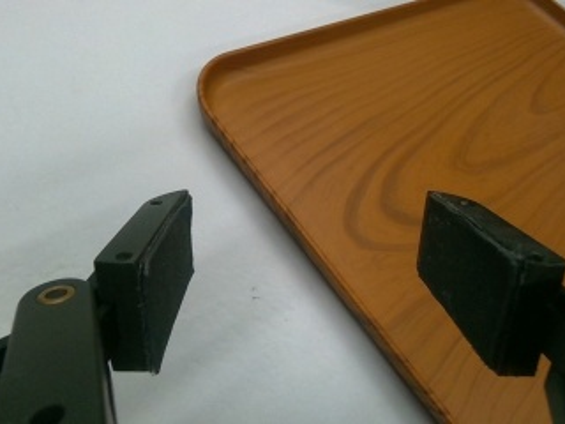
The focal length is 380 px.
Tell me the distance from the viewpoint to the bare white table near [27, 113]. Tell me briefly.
Maybe 17.1 cm.
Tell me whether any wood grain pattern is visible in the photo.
Yes, a wood grain pattern is visible.
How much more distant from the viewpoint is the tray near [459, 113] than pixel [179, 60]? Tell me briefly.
Approximately 4.5 cm.
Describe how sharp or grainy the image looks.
The image is slightly soft and a little grainy, but the main objects are clear.
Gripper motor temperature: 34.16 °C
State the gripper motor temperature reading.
34.16 °C
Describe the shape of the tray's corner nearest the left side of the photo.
The tray's corner is rounded.
